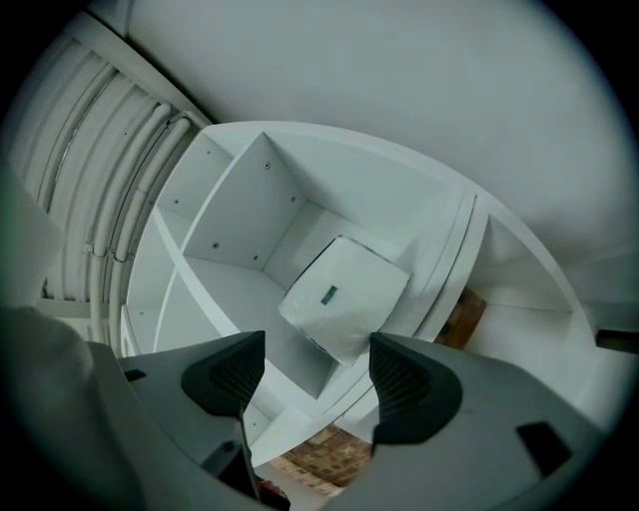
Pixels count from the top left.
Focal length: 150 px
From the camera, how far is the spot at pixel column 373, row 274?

108 mm

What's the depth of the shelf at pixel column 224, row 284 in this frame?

218 mm

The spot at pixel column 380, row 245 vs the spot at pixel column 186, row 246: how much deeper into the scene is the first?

139 mm

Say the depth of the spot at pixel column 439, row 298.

99 mm

